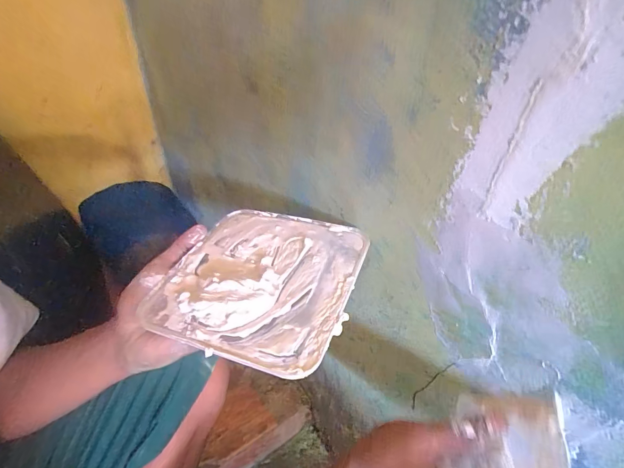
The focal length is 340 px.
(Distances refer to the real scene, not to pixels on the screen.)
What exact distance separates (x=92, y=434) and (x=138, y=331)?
0.168 m

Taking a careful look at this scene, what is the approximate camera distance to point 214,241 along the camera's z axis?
0.341 meters

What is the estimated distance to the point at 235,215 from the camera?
37.5 cm

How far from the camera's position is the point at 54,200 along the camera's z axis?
33.77 inches

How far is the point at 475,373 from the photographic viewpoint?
27.1cm

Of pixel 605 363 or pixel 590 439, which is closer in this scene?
pixel 605 363

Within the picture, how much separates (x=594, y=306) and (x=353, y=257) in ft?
0.551

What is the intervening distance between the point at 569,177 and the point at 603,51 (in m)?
0.058

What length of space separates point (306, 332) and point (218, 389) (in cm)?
22.0

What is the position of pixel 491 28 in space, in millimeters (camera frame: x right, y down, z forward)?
(99, -113, 185)

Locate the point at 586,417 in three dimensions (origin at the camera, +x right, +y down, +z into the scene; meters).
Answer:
(0.170, 0.114, 0.208)

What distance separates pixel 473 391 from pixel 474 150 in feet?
0.644

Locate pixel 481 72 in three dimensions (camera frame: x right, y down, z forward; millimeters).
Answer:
(99, -94, 195)

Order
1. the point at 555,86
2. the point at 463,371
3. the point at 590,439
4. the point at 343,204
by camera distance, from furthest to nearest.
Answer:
1. the point at 343,204
2. the point at 463,371
3. the point at 590,439
4. the point at 555,86

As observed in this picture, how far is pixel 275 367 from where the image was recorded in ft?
0.736

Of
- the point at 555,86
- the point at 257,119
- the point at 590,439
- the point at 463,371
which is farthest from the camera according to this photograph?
the point at 257,119

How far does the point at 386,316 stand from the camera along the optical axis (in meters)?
0.350

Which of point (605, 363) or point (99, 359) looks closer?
point (605, 363)

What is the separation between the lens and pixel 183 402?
37.0 cm

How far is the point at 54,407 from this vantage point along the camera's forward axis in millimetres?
321

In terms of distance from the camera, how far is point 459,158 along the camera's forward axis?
0.224m

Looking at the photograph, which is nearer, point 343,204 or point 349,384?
point 343,204

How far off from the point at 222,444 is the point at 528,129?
61.0cm
